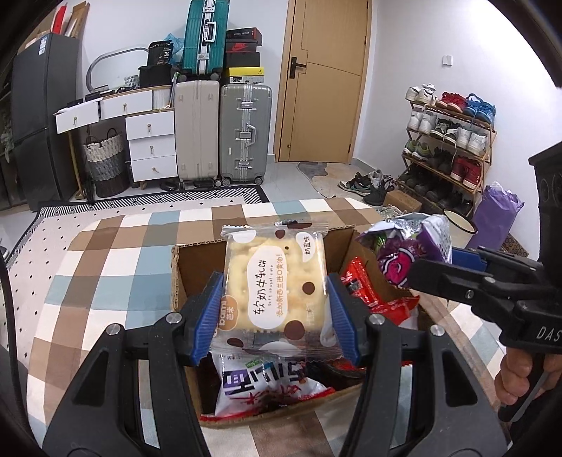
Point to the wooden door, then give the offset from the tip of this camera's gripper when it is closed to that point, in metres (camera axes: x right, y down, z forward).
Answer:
[328, 81], offset (0.776, -2.057, 2.480)

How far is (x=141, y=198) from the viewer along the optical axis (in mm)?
1724

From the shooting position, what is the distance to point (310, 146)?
311.3 cm

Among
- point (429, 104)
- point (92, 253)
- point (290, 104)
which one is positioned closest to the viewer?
point (92, 253)

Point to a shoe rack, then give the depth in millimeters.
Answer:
(451, 141), 1234 millimeters

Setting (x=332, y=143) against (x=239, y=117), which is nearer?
(x=239, y=117)

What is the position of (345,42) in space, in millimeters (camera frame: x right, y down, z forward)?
(1039, -2634, 2261)

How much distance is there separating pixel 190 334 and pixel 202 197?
6.115 ft

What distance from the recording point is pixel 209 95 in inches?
59.50

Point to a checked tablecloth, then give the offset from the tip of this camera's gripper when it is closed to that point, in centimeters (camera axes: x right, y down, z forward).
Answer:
(105,267), offset (-36.3, 6.6, 21.9)

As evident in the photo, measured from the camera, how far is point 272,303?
9.8 cm

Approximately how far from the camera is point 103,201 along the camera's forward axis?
1.625 m

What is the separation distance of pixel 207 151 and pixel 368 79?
2759mm

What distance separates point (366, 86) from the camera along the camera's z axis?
270.8 cm

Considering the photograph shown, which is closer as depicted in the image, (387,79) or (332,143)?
(387,79)

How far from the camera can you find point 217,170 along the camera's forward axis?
6.234ft

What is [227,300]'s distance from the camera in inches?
3.91

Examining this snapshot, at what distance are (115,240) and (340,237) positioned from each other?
49.9 centimetres

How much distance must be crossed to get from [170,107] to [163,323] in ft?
6.303

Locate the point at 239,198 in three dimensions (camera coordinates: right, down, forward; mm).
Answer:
(-312, -188, 1847)
